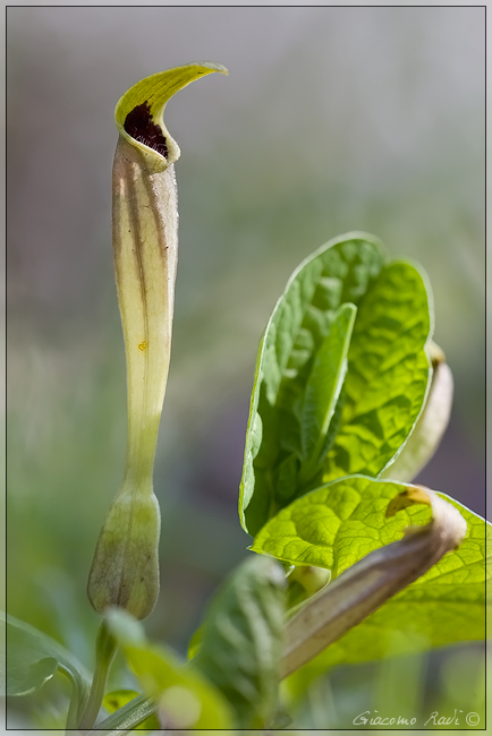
The physical length of the pale yellow flower tube at 142,331 comes to roughly 1.8 inches.
